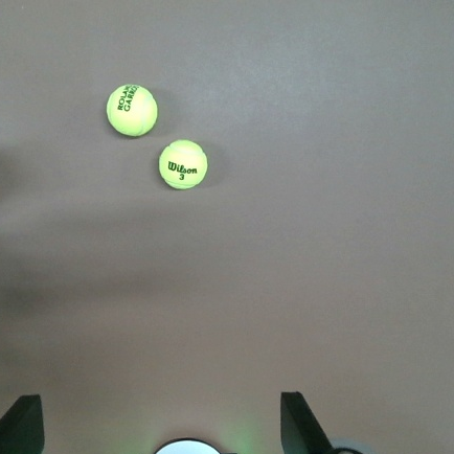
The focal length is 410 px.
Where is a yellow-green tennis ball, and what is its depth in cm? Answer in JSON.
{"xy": [131, 104], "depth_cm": 52.0}
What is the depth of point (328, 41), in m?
0.560
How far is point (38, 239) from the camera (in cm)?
63.3
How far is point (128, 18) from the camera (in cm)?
55.2
